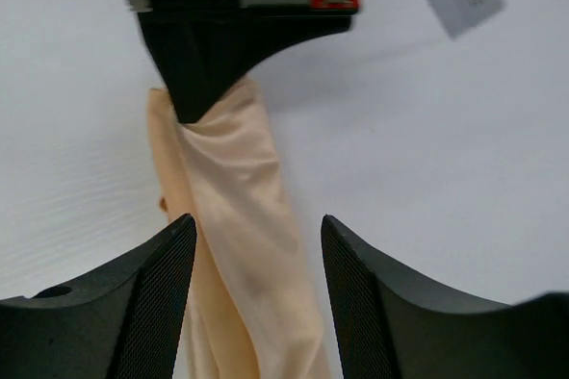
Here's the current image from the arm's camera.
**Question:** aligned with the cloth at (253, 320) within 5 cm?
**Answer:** no

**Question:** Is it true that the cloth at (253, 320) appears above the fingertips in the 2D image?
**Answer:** no

